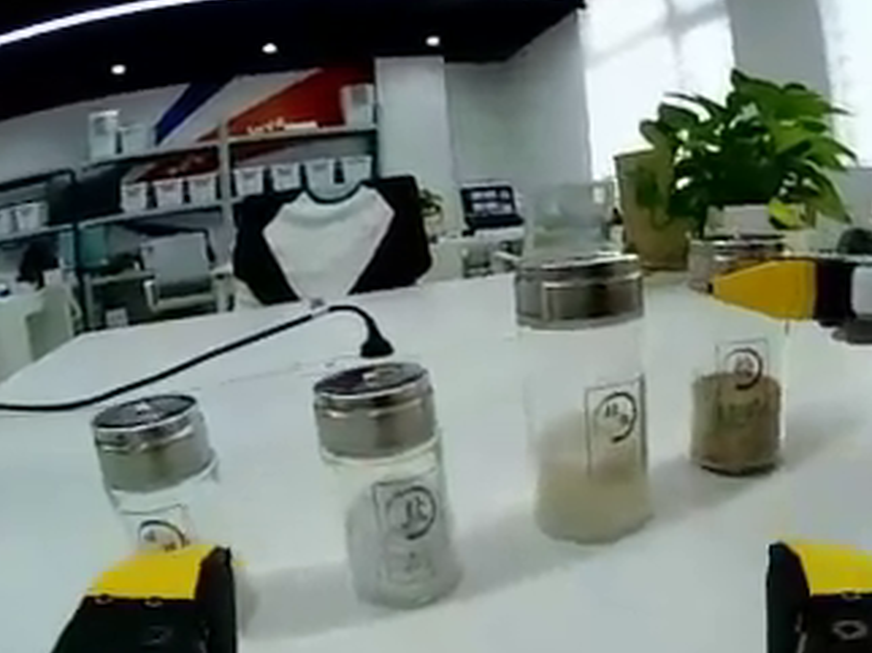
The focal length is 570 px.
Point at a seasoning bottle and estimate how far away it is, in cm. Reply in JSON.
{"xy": [153, 443], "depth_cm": 16.4}
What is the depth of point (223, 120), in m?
4.596
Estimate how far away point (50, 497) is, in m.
0.271
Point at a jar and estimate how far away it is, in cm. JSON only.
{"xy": [580, 304], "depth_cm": 22.2}
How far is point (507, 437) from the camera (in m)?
0.368
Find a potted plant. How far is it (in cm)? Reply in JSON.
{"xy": [754, 158], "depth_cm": 84.3}
